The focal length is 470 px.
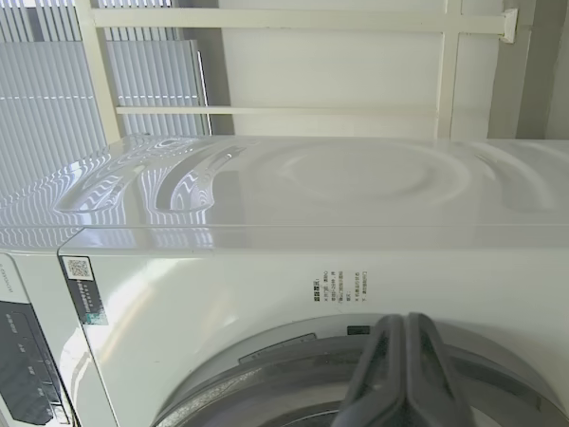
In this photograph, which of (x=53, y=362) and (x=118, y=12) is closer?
(x=53, y=362)

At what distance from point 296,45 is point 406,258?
0.859 metres

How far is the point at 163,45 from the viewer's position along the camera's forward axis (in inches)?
45.01

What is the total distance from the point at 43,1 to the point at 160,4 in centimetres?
30.7

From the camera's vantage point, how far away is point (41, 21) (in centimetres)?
123.2

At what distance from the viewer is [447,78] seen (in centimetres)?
103.0

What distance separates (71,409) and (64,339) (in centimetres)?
7.4

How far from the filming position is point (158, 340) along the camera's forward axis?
15.28 inches

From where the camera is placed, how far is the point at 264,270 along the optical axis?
0.358m

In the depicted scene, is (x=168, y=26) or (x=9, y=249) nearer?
(x=9, y=249)

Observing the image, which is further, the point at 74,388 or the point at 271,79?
the point at 271,79

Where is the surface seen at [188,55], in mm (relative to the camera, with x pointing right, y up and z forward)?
(-206, 350, 1143)

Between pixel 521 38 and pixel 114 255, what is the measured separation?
94.3cm

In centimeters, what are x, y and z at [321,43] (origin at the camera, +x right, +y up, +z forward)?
(8.5, 37.8, 108.1)

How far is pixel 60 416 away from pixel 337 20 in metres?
0.900

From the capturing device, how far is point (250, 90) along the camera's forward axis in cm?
115.2

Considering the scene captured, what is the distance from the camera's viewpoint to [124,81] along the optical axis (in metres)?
1.187

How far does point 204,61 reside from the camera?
3.749 ft

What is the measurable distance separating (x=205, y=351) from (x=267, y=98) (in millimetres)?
855

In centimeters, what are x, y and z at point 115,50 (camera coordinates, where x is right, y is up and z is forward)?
(-36.4, 35.7, 116.2)

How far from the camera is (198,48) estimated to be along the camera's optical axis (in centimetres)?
113.7
